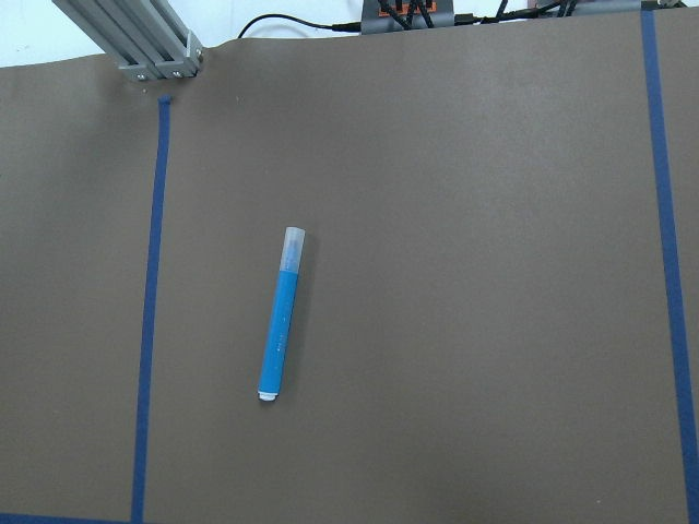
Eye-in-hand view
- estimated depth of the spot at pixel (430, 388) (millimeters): 370
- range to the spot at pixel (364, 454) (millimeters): 369
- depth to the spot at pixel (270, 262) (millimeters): 407
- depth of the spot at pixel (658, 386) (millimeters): 348
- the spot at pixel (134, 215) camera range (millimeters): 434
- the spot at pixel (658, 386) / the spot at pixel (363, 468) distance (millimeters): 214
